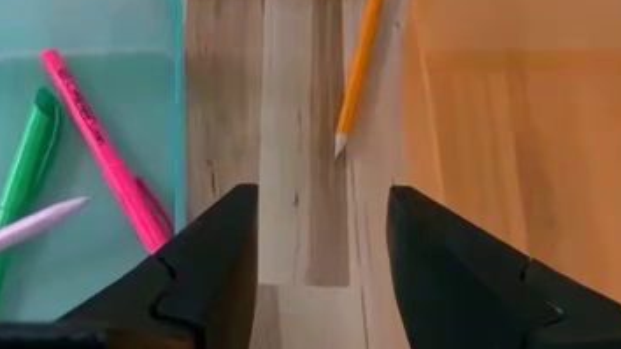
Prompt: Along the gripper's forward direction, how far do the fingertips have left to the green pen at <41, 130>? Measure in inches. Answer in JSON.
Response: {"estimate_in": 6.6}

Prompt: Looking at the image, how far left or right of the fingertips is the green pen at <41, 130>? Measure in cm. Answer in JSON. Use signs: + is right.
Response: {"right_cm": -13.1}

